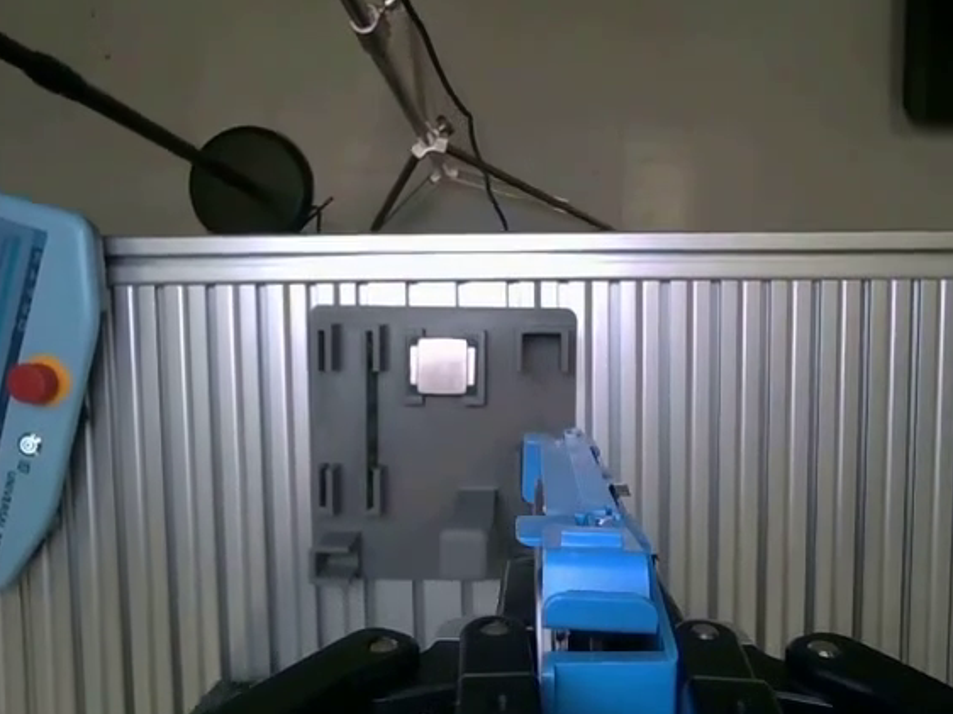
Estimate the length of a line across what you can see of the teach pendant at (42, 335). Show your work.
True size ≈ 25.0 cm
Edges: (42, 206), (42, 541)
Size in the image = 541 − 206 = 335 px
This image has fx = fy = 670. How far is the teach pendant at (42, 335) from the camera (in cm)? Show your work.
Depth = focal length × true size / size in the image = 670 × 25.0 / 335 = 50.0 cm
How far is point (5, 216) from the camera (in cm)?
48.1
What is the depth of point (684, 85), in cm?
132.8
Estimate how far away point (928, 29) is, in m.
1.296
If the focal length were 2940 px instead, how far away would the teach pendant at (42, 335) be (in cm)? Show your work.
Depth = focal length × true size / size in the image = 2940 × 25.0 / 335 = 219.4 cm
